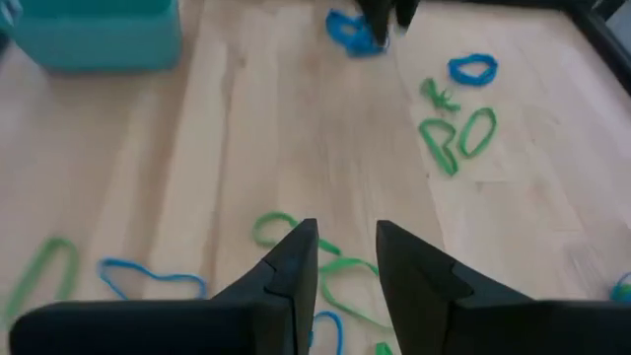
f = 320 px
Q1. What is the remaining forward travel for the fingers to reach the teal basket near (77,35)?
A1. about 211 mm

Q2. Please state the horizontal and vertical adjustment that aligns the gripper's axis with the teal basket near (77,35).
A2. left by 225 mm, then up by 77 mm

